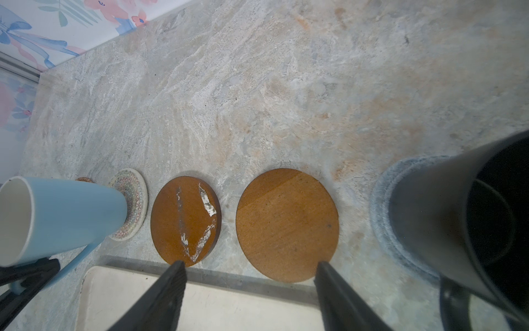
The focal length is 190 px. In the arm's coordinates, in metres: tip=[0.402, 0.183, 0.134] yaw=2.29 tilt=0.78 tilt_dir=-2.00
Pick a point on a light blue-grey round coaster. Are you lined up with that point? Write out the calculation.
Light blue-grey round coaster: pixel (383, 218)
Where the gripper would land if lowered straight down: (287, 241)
Gap right in the picture ~ 0.088 m
Gap up in the picture ~ 0.021 m
Picture right, in the arm's axes = (cos(yaw), sin(yaw)) = (cos(2.29), sin(2.29)) = (-0.659, 0.752)
Picture up, in the arm's axes = (-sin(yaw), cos(yaw)) = (-0.752, -0.659)
Move = gap right * picture right + gap up * picture up = 0.088 * (-0.659, 0.752) + 0.021 * (-0.752, -0.659) = (-0.074, 0.052) m
Goal = tip + move = (0.402, 0.183) + (-0.074, 0.052) = (0.328, 0.235) m
Distance to move = sqrt((-0.074)**2 + 0.052**2) = 0.090 m
Lined up (within 0.02 m)? 0.090 >= 0.02, so no
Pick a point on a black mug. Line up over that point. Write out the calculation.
Black mug: pixel (429, 206)
Where the gripper would land if lowered straight down: (287, 241)
Gap right in the picture ~ 0.094 m
Gap up in the picture ~ 0.030 m
Picture right, in the arm's axes = (cos(yaw), sin(yaw)) = (cos(2.29), sin(2.29)) = (-0.659, 0.752)
Picture up, in the arm's axes = (-sin(yaw), cos(yaw)) = (-0.752, -0.659)
Move = gap right * picture right + gap up * picture up = 0.094 * (-0.659, 0.752) + 0.030 * (-0.752, -0.659) = (-0.085, 0.051) m
Goal = tip + move = (0.402, 0.183) + (-0.085, 0.051) = (0.317, 0.234) m
Distance to move = sqrt((-0.085)**2 + 0.051**2) = 0.099 m
Already lined up (within 0.02 m)? 0.099 >= 0.02, so no
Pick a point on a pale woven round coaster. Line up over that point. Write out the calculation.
Pale woven round coaster: pixel (134, 197)
Where the gripper would land if lowered straight down: (287, 241)
Gap right in the picture ~ -0.234 m
Gap up in the picture ~ 0.049 m
Picture right, in the arm's axes = (cos(yaw), sin(yaw)) = (cos(2.29), sin(2.29)) = (-0.659, 0.752)
Picture up, in the arm's axes = (-sin(yaw), cos(yaw)) = (-0.752, -0.659)
Move = gap right * picture right + gap up * picture up = -0.234 * (-0.659, 0.752) + 0.049 * (-0.752, -0.659) = (0.117, -0.208) m
Goal = tip + move = (0.402, 0.183) + (0.117, -0.208) = (0.519, -0.025) m
Distance to move = sqrt(0.117**2 + (-0.208)**2) = 0.239 m
Already lined up (within 0.02 m)? 0.239 >= 0.02, so no
